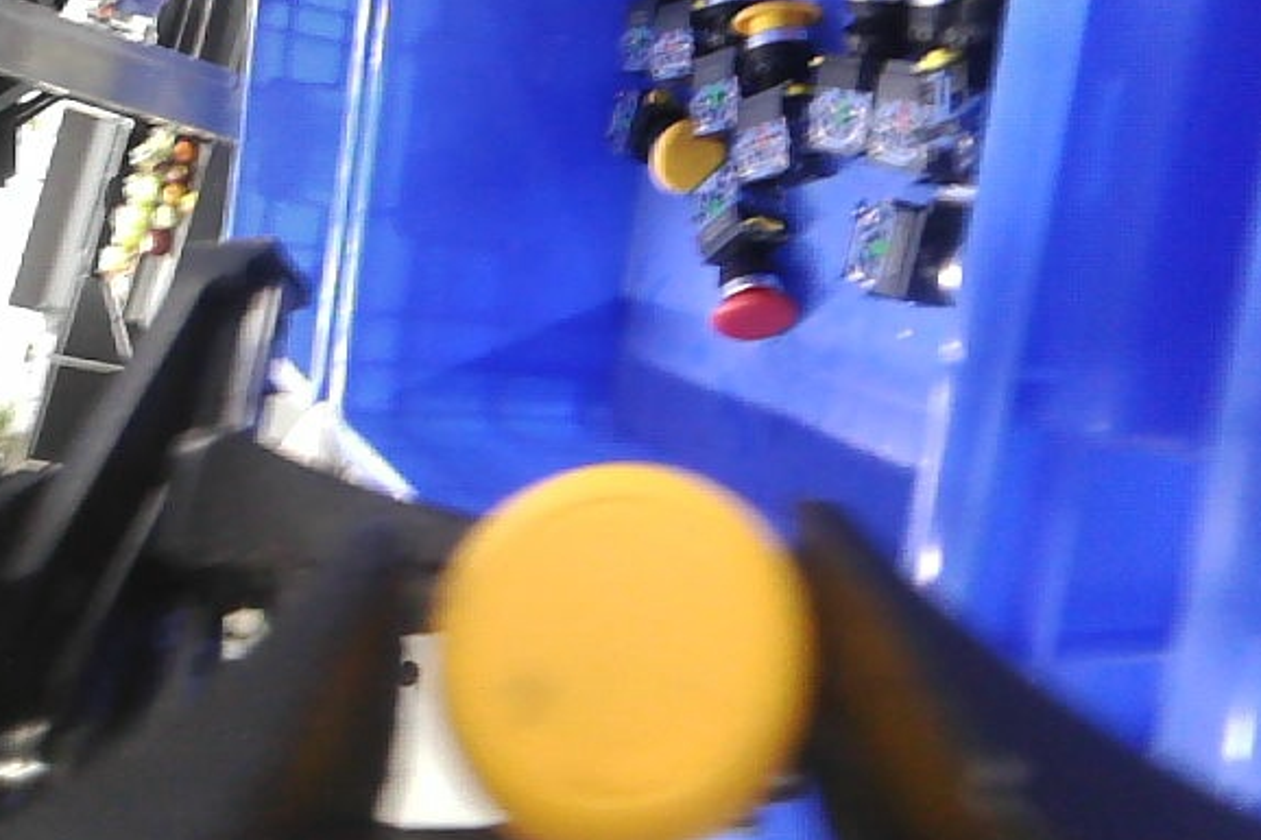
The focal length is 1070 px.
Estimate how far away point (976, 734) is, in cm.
7.2
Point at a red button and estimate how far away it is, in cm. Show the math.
Location: (760, 313)
Endpoints: (712, 314), (797, 314)
Span in the image = 797 - 712 = 85 px
Real span: about 3.7 cm
Distance = focal length * real span / span in the image = 1070 * 3.7 / 85 = 46.6 cm
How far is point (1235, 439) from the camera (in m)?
0.146
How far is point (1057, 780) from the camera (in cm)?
6.6
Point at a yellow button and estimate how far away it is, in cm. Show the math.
Location: (625, 616)
Endpoints: (446, 675), (810, 637)
Span in the image = sqrt((810 - 446)^2 + (675 - 637)^2) = 366 px
Real span: about 3.1 cm
Distance = focal length * real span / span in the image = 1070 * 3.1 / 366 = 9.1 cm
